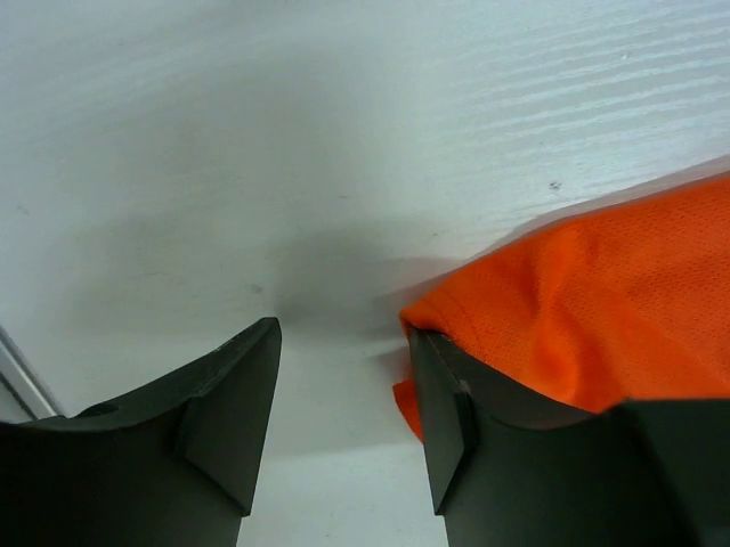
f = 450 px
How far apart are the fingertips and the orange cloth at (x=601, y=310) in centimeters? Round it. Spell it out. eight centimetres
